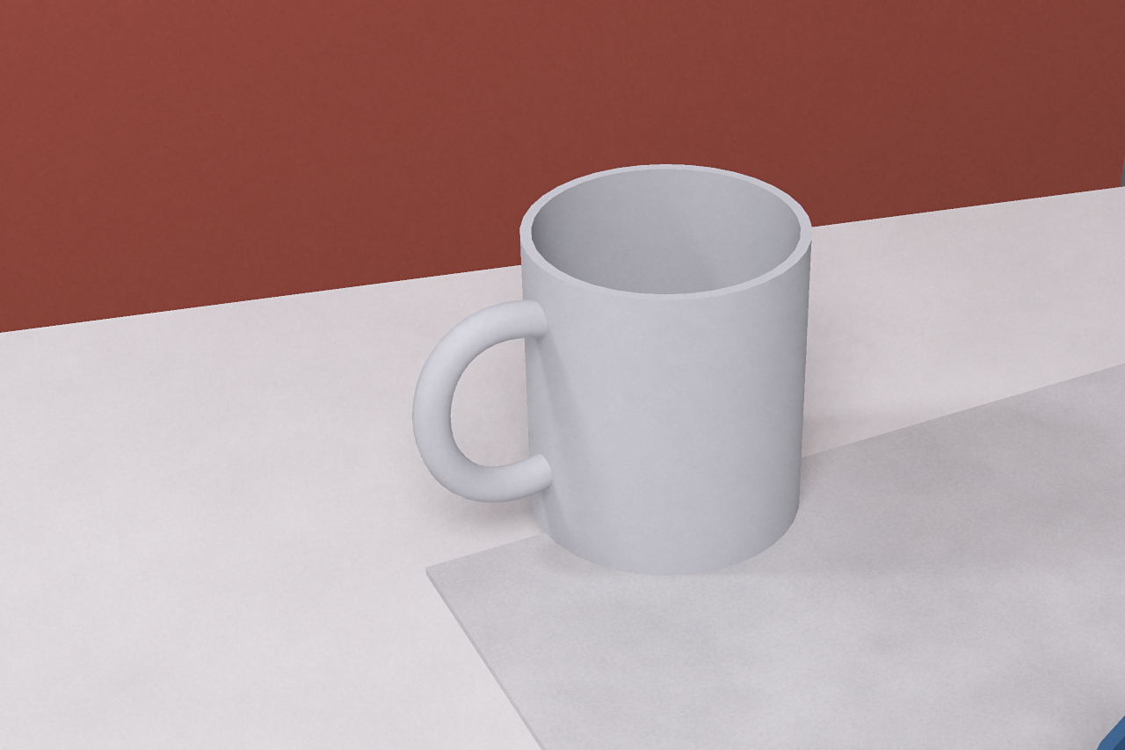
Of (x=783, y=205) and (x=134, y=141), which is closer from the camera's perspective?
(x=783, y=205)

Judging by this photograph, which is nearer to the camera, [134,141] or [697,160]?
[134,141]

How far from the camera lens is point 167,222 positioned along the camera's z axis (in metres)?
0.890

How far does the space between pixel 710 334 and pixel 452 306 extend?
187mm

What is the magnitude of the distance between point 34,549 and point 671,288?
19.6 cm

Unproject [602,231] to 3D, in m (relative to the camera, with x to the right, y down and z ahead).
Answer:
(0.011, -0.041, 0.555)

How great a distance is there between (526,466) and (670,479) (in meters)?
0.042

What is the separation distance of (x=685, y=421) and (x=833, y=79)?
0.459m

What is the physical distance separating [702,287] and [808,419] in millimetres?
62

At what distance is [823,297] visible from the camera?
0.663 meters

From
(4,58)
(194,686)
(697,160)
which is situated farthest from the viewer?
(697,160)

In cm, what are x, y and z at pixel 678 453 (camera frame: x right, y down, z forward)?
(3.0, 2.0, 51.1)

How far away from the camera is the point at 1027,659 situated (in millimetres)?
499

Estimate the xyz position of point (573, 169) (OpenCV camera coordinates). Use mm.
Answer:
(5, -97, 922)

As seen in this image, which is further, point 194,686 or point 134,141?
point 134,141

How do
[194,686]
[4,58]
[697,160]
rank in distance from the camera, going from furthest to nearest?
[697,160]
[4,58]
[194,686]

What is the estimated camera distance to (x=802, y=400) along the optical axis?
53.5 cm

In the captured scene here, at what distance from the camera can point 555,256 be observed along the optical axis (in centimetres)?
54.6

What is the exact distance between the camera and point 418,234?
36.29 inches

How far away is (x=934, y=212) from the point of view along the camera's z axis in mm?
714

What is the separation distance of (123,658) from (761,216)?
20.9 cm

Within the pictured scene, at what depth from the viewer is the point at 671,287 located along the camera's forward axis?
0.569m

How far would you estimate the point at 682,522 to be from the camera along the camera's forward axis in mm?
523
